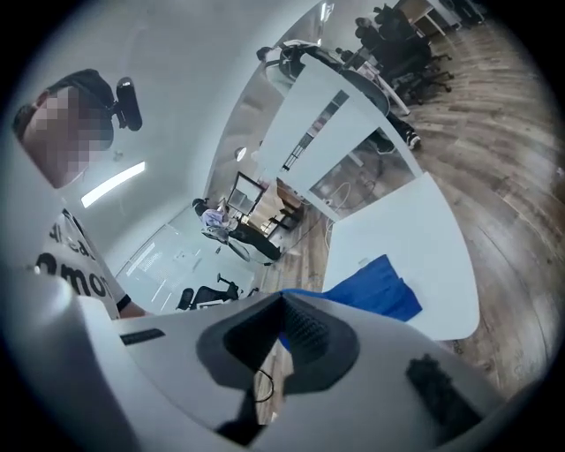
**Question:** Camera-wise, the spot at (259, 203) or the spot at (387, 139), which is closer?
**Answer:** spot at (387, 139)

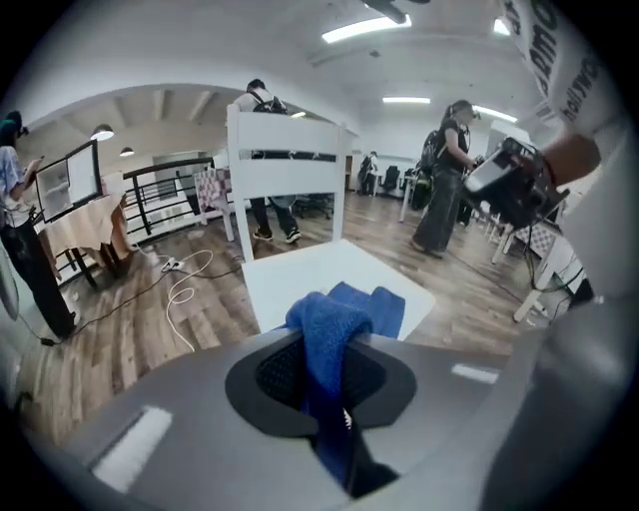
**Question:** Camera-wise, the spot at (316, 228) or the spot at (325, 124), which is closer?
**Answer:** spot at (325, 124)

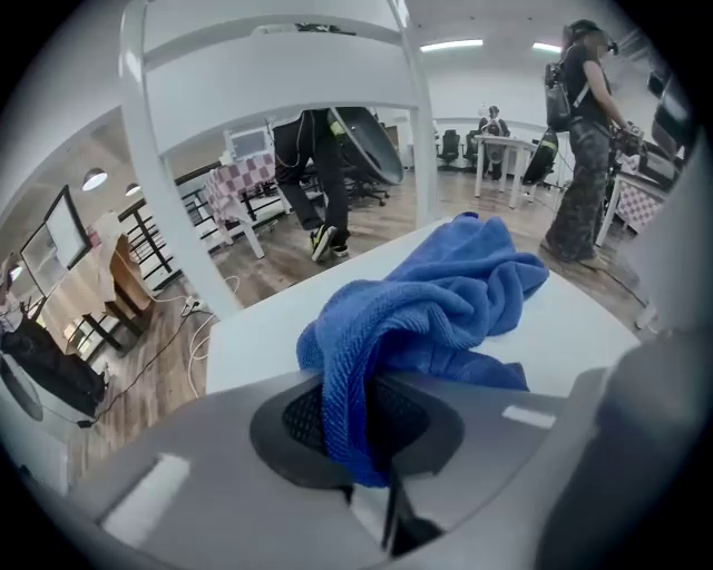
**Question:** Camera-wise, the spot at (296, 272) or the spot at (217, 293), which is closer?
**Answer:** spot at (217, 293)

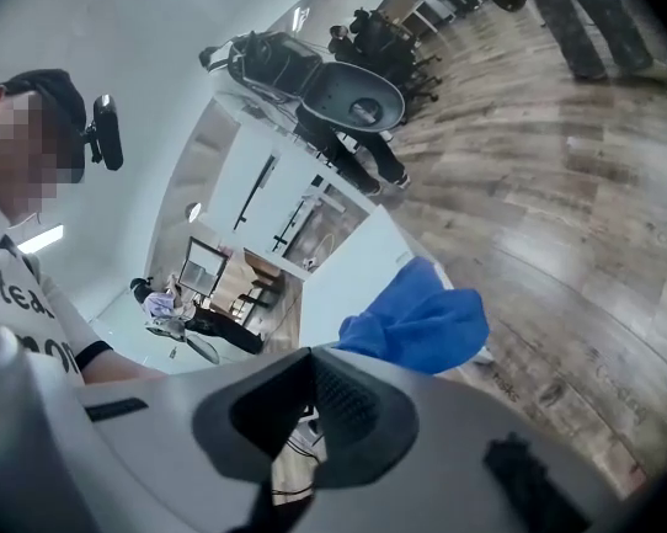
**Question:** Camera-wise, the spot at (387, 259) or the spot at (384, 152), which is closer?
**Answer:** spot at (387, 259)

